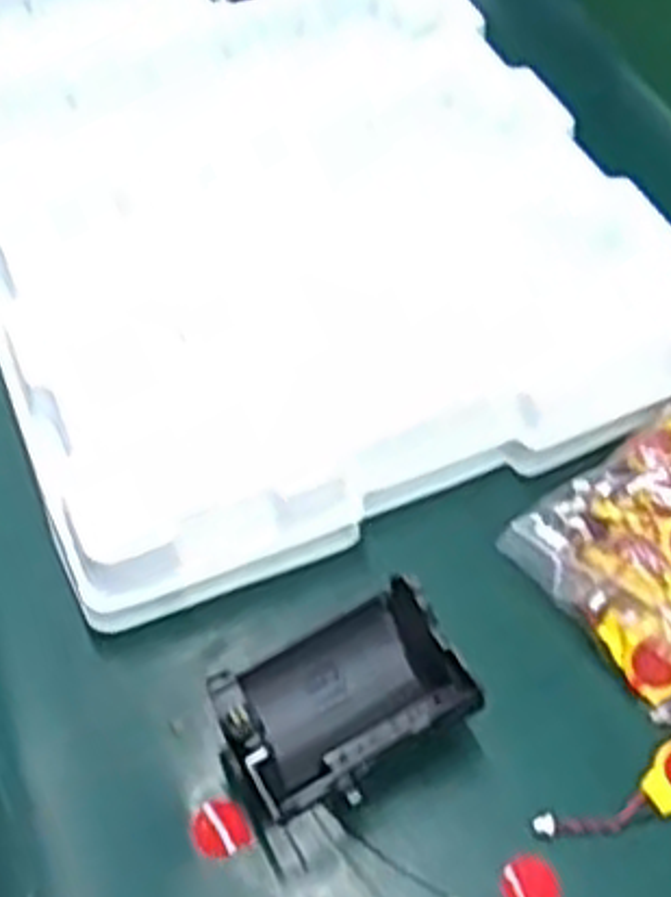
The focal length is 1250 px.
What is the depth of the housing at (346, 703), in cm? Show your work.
Opposite edges: (226, 776), (451, 648)
Real size ≈ 7.8 cm
Apparent size = √((451 - 226)² + (776 - 648)²) = 259 px
Depth = focal length · real size / apparent size = 1250 · 7.8 / 259 = 37.6 cm
